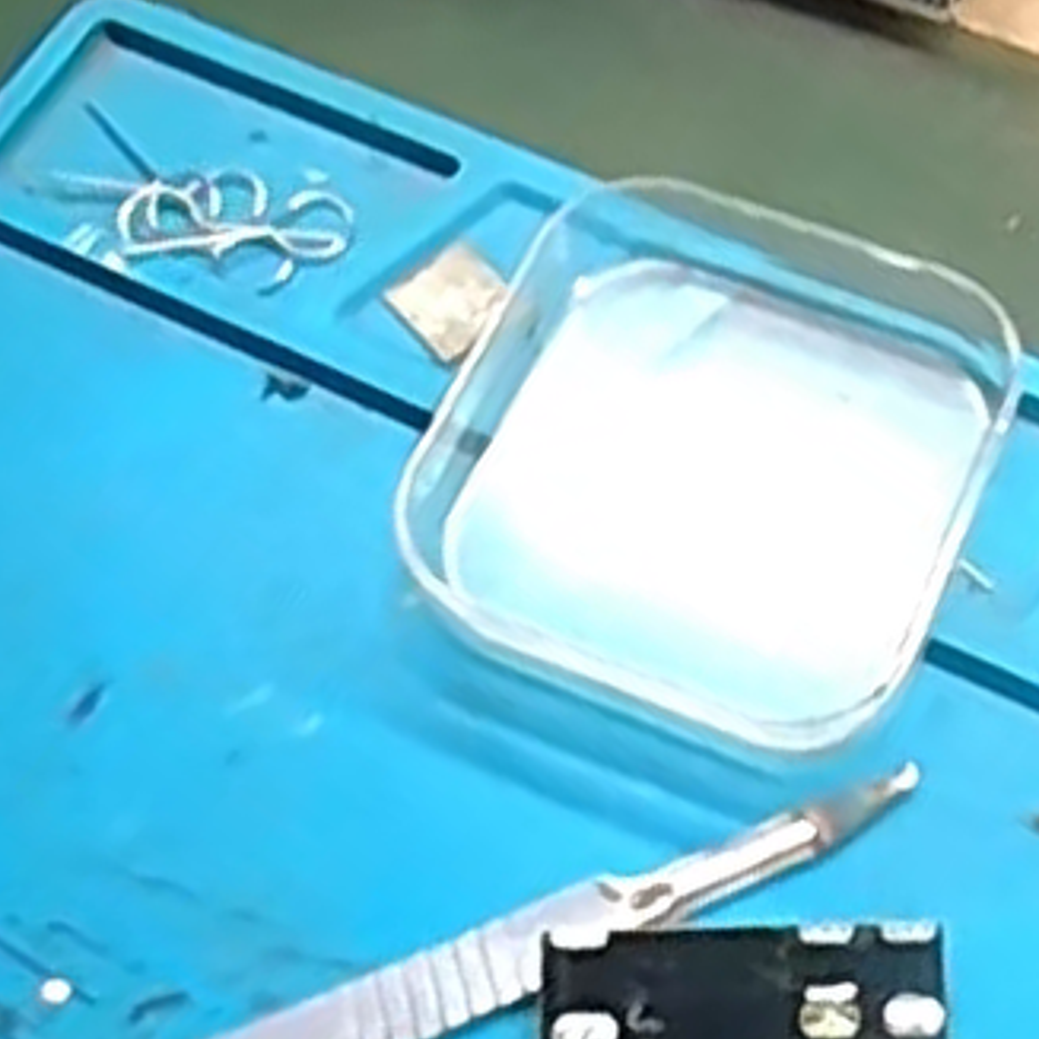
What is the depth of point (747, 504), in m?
0.23
